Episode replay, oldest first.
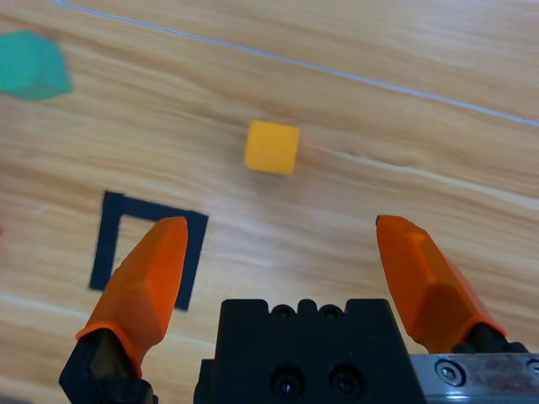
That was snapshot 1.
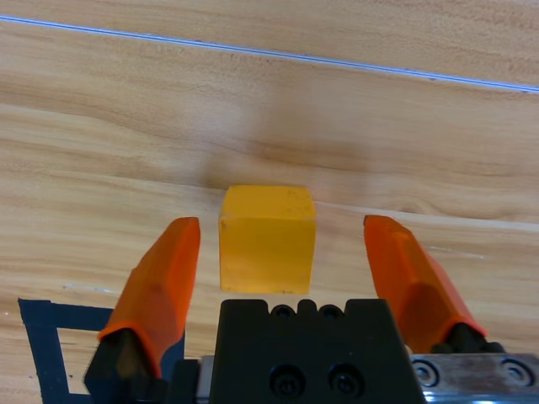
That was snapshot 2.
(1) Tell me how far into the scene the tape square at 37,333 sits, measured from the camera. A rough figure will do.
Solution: 211 millimetres
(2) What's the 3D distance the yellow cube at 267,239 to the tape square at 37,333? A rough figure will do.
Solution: 183 millimetres
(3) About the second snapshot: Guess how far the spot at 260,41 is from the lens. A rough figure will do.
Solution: 141 millimetres
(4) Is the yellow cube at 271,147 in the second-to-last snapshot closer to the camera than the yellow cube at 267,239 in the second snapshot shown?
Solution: No
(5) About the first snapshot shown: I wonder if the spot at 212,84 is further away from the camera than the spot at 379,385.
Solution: Yes
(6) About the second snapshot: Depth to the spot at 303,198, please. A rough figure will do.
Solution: 150 millimetres
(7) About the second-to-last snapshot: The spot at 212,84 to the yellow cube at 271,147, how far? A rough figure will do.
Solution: 88 millimetres
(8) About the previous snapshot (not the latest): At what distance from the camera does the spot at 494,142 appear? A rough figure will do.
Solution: 300 millimetres
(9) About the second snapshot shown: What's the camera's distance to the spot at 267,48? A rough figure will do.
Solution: 142 millimetres
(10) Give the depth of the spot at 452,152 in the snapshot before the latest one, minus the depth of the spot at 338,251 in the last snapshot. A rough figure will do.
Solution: 117 millimetres
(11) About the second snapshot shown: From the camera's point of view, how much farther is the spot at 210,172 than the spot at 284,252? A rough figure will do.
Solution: 32 millimetres
